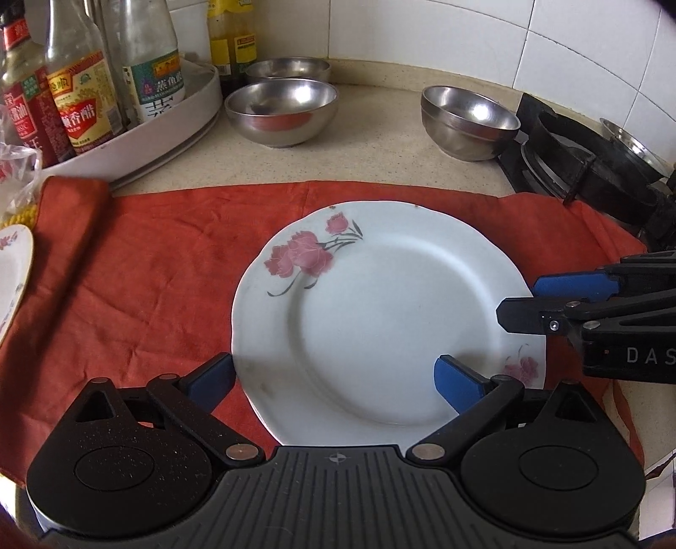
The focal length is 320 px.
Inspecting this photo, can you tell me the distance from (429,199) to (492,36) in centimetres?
39.1

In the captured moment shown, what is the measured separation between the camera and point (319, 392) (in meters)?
0.139

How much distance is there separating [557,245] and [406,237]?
0.157 meters

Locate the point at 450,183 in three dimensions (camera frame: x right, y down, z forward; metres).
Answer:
(0.110, -0.098, 0.281)

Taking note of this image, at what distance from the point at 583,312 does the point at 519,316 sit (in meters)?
0.041

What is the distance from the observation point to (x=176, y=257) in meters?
0.211

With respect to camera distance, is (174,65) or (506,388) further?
(174,65)

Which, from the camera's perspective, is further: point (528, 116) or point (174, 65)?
point (528, 116)

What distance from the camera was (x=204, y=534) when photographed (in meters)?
0.036

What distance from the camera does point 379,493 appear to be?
4.8 cm

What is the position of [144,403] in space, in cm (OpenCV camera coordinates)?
(-6.0, 3.7, 8.0)

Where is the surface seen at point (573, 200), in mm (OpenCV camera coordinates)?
(246, -88, 252)

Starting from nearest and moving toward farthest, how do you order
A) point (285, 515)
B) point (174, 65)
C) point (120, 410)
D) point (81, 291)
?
1. point (285, 515)
2. point (120, 410)
3. point (81, 291)
4. point (174, 65)

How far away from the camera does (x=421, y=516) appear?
0.041 m

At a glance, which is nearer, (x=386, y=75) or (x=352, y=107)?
(x=352, y=107)

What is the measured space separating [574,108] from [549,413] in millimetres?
671

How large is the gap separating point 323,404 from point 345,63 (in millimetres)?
487

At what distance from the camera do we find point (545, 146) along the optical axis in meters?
0.272

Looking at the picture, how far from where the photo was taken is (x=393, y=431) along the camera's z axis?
0.129 m

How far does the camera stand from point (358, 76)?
1.396 feet

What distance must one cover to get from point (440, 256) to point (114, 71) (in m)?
0.343

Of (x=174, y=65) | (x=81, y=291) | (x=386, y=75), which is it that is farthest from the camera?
(x=386, y=75)

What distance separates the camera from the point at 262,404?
12.7 centimetres
